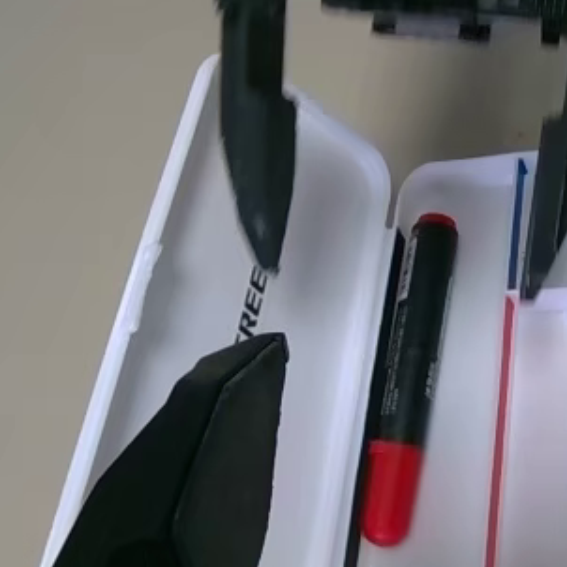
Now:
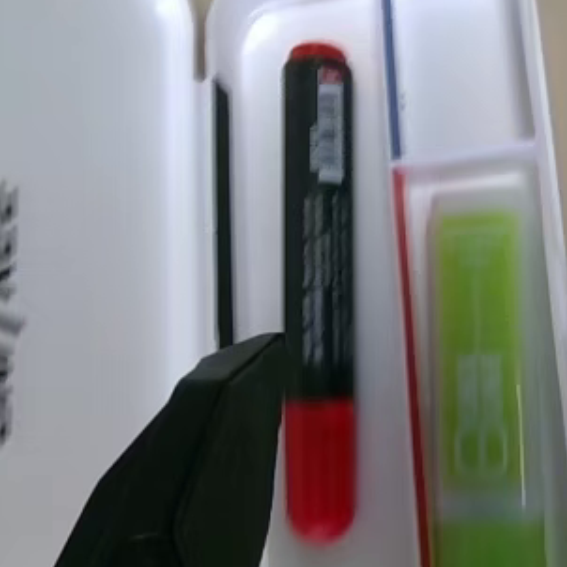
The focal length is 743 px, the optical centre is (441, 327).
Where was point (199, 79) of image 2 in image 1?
[388, 227]
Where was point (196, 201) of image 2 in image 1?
[371, 303]
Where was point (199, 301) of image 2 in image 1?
[362, 367]
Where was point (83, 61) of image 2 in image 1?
[321, 207]
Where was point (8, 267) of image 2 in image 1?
[255, 320]
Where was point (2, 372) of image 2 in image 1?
hidden
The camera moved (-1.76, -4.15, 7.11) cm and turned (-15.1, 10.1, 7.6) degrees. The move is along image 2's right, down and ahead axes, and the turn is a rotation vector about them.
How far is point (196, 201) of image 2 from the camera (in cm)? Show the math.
Same point in image 1: (371, 303)
Lens distortion: small
With the camera's turn undone = (371, 303) rotated by (15.1, -10.1, -7.6) degrees = (212, 116)
Shift in y = 116 − 201 = -85 px
Pixels from centre = 116 − 327 = -211 px
Depth = (focal length × move down − pixels from centre × move ahead) ÷ shift = (743 × (-4.15) − (-211) × 7.11) ÷ (-85) = (-3083.45 − (-1500.21)) ÷ (-85) = -1583.24 ÷ (-85) = 18.6 cm
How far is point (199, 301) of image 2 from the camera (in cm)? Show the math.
Same point in image 1: (362, 367)
Lens distortion: small
With the camera's turn undone = (362, 367) rotated by (15.1, -10.1, -7.6) degrees = (215, 187)
Shift in y = 187 − 301 = -114 px
Pixels from centre = 187 − 327 = -140 px
Depth = (focal length × move down − pixels from centre × move ahead) ÷ shift = (743 × (-4.15) − (-140) × 7.11) ÷ (-114) = (-3083.45 − (-995.4)) ÷ (-114) = -2088.05 ÷ (-114) = 18.3 cm
